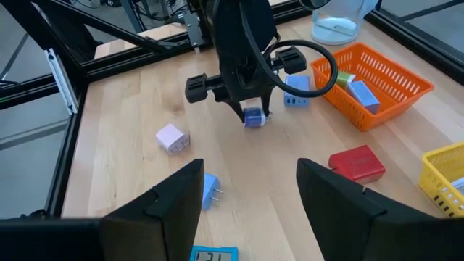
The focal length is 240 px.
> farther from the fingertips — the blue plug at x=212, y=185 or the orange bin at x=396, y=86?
The orange bin.
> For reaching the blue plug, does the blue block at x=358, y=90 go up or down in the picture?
Down.
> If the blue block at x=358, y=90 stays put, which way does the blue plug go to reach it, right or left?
Right.
